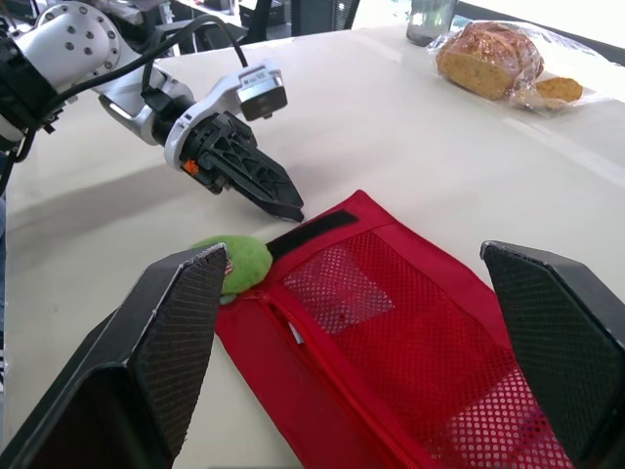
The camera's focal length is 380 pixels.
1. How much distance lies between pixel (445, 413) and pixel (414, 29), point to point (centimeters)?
68.1 cm
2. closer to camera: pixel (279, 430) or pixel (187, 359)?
pixel (187, 359)
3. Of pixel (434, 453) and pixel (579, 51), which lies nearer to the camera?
pixel (434, 453)
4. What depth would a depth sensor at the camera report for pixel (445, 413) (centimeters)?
21.0 cm
